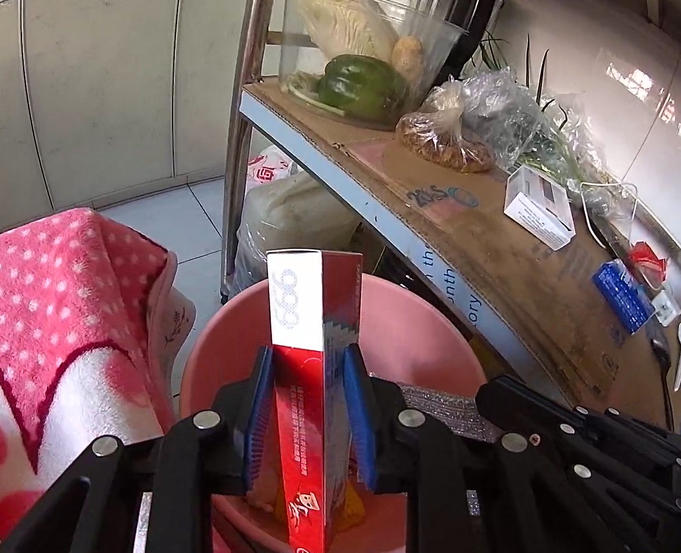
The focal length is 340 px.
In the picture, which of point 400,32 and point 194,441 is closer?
point 194,441

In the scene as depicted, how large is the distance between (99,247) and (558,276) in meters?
0.368

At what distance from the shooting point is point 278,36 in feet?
1.290

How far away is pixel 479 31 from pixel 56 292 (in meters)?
0.536

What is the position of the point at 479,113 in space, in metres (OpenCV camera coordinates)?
(0.174, -0.197, 0.359)

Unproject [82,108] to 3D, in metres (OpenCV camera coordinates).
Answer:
(-0.625, -0.418, 0.588)

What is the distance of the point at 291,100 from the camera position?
0.371 metres

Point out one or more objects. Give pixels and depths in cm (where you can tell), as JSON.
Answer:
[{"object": "foil", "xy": [445, 404]}, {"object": "pink bucket", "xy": [423, 332], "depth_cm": 29.4}, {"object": "metal rack", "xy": [252, 61], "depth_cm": 39.2}, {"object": "pink dotted towel", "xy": [8, 316]}]

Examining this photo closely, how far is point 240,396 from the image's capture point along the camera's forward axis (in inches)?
3.63

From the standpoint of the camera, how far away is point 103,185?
785 millimetres

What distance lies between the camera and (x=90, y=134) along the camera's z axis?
650 millimetres

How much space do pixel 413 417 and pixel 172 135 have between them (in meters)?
1.000

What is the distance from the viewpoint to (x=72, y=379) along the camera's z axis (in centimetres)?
12.9

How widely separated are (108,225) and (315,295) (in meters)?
0.209

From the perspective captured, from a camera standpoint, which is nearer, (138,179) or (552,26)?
(552,26)

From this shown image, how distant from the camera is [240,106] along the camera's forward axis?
0.434 metres

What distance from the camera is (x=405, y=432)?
0.250 feet

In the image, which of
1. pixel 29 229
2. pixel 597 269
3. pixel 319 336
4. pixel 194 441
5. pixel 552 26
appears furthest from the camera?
pixel 552 26
